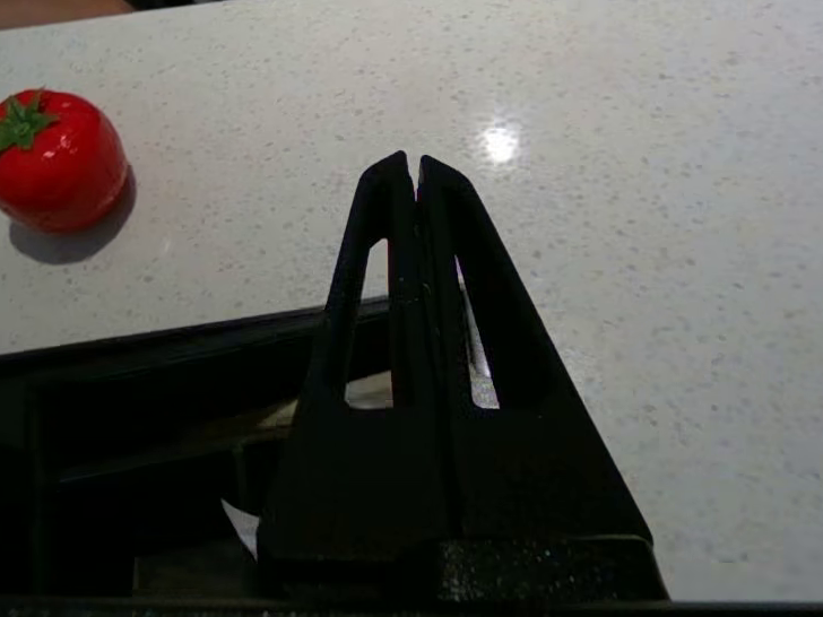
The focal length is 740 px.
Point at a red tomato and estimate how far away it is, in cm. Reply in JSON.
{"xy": [50, 166], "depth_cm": 37.3}
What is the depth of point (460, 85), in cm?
42.0
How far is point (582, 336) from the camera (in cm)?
33.9
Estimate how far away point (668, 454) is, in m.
0.308
